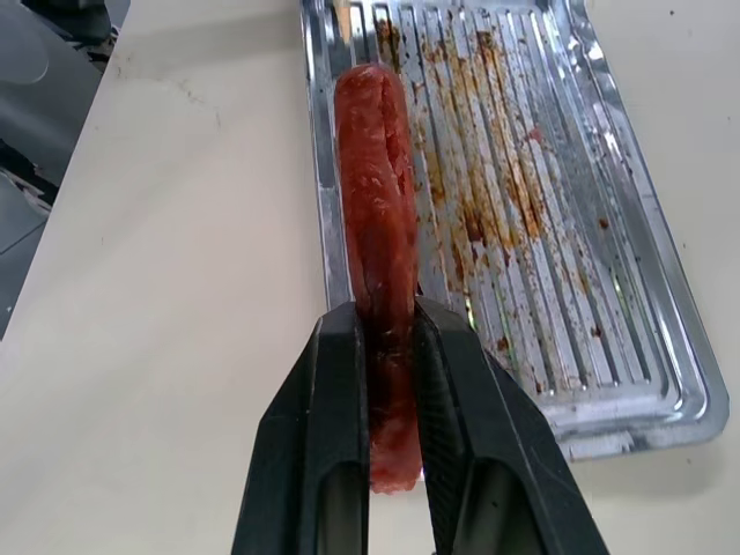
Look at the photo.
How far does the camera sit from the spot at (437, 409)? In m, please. I'd say 0.068 m.
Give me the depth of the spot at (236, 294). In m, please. It's 0.168 m away.
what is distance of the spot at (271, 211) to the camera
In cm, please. Somewhere near 18.0 cm.
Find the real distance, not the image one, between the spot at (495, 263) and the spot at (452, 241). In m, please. It comes to 0.020 m.
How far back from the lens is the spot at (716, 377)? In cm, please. It's 17.2 cm away.
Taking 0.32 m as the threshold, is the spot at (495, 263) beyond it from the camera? no
